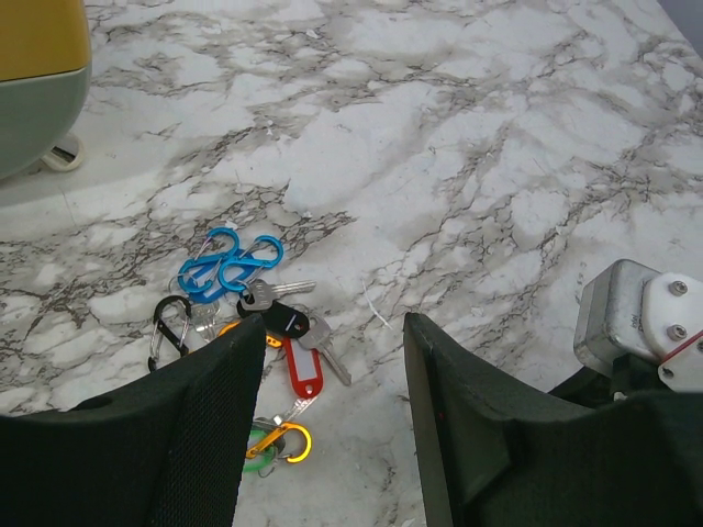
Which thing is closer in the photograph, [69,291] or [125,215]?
[69,291]

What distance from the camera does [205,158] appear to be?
0.31 m

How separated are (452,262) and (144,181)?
0.23 m

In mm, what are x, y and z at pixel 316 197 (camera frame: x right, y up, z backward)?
(-29, 55, -326)

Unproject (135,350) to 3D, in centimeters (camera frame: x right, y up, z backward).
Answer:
(-13.1, -4.8, -25.5)

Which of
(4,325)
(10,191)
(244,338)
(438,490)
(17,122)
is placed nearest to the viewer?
(438,490)

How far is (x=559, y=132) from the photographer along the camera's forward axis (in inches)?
16.85

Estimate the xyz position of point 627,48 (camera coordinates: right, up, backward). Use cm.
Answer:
(33.0, 26.8, -51.6)

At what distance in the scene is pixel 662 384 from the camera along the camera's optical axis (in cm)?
15.3

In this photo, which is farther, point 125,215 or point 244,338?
point 125,215

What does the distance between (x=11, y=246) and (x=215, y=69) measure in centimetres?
19.4

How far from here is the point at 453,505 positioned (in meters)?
0.08

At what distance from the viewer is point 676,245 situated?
416 mm

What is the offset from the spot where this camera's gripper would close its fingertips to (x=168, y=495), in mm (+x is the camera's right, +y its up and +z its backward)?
(-23, -18, 80)

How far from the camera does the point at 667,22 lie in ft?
1.85

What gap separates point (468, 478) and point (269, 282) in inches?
9.33

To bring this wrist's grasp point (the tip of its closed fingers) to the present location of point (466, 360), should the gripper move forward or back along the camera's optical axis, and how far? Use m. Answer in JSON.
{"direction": "back", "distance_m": 0.051}

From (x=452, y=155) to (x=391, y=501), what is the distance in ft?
0.91

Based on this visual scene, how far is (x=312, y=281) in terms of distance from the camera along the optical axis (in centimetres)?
29.8

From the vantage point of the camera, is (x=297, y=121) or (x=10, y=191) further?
(x=297, y=121)

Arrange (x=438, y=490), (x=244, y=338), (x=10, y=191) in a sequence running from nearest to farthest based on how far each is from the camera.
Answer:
(x=438, y=490)
(x=244, y=338)
(x=10, y=191)

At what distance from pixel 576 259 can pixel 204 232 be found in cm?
30.7

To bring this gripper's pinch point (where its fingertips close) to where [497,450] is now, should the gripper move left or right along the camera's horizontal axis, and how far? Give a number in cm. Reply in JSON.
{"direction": "right", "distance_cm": 2.5}

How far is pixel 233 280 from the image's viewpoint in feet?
0.93

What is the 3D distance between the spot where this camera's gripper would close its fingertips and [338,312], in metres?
0.15

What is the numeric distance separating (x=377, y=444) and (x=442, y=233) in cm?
16.7

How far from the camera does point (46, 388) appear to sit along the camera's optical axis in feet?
0.78
